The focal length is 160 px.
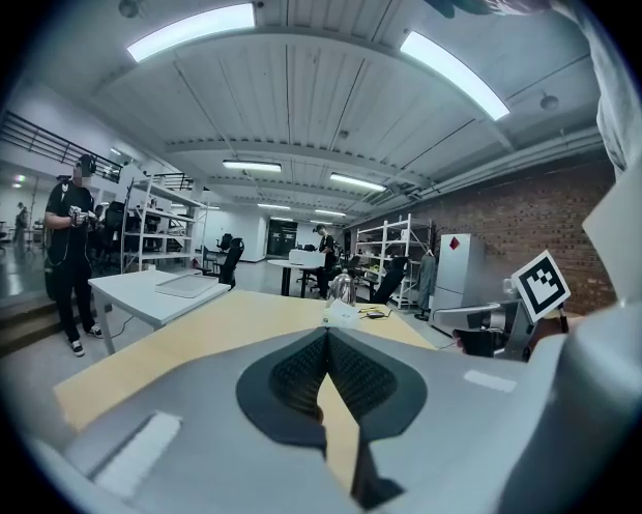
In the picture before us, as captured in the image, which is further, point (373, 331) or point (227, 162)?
point (227, 162)

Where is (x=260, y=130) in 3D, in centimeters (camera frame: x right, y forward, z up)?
(-98.1, 200.1, 203.1)

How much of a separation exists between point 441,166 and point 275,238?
15.937ft

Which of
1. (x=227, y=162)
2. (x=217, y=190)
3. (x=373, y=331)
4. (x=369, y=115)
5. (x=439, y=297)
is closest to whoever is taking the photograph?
(x=373, y=331)

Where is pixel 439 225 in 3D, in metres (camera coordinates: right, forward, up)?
(2.483, 2.769, 0.657)

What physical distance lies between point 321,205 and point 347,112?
351.5 cm

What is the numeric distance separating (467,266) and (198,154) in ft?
17.564

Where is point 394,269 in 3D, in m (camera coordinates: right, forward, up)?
(0.685, 1.384, -0.124)

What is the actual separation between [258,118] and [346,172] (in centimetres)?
213.6

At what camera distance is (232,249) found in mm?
2032

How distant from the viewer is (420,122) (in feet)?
4.762

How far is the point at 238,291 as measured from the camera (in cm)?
90.7

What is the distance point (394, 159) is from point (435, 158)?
29.82 inches

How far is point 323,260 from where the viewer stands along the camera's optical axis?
9.078 ft

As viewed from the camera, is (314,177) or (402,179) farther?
(314,177)

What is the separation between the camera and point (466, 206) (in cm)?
216.0

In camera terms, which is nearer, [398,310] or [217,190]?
[398,310]

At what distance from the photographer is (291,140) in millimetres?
2273

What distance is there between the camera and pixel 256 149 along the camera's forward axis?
90.28 inches

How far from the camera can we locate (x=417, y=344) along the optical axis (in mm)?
507

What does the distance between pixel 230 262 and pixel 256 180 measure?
10.082ft

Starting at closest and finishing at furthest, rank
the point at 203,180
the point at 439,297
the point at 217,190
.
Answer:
the point at 439,297 < the point at 203,180 < the point at 217,190

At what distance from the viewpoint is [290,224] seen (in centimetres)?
516.3
